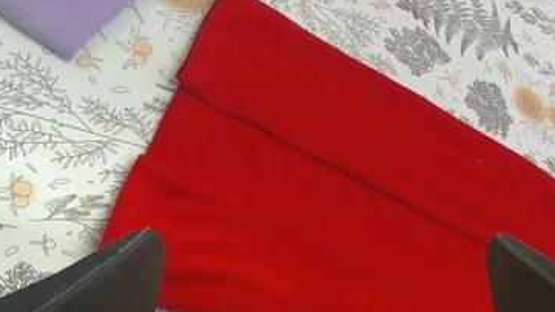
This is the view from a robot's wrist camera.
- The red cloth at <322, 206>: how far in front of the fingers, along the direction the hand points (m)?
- Approx. 0.181 m.
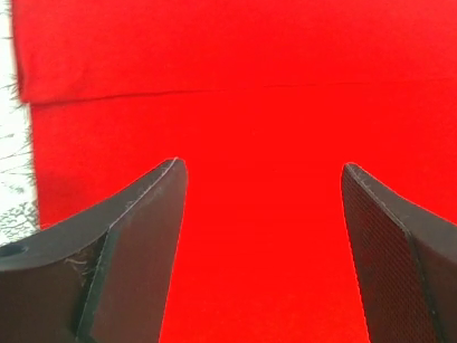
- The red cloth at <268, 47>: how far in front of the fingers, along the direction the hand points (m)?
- Approx. 0.117 m.
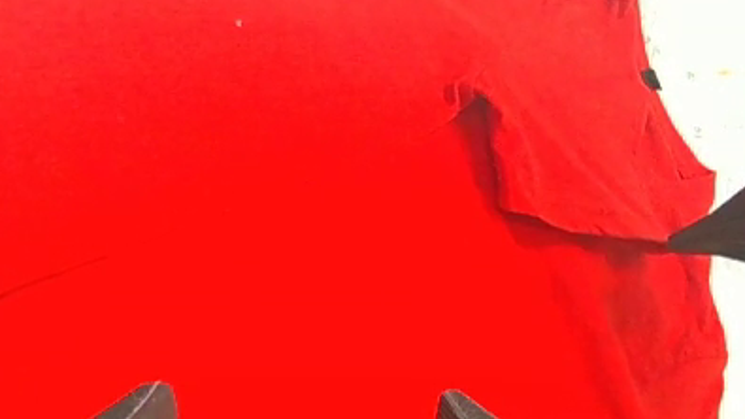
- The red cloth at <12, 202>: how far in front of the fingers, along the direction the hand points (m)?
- Approx. 0.111 m.
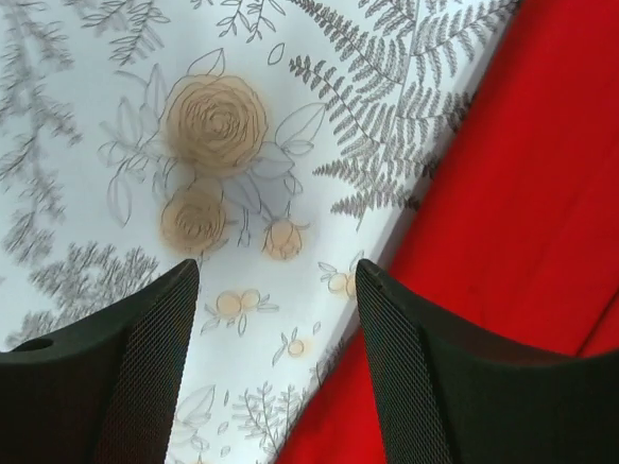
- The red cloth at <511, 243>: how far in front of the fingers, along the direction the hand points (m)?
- Approx. 0.038 m.
